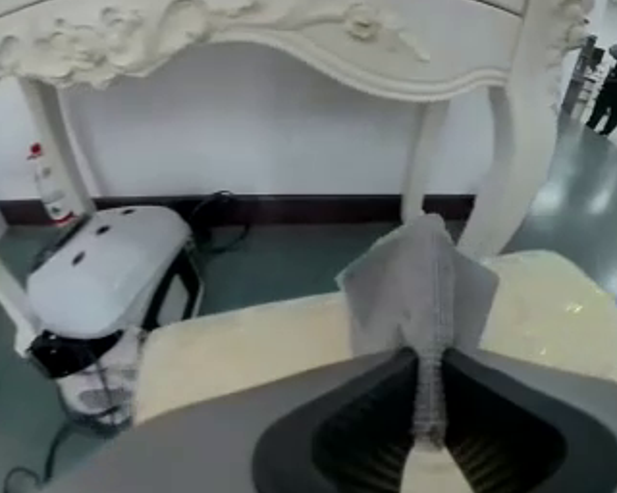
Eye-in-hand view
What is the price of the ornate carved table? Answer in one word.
Unknown

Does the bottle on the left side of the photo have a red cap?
Yes, the bottle's cap is red.

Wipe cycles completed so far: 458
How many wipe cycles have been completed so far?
458 wipe cycles

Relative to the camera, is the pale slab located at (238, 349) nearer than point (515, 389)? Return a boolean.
False

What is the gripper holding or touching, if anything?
The gripper is holding a piece of grey cloth.

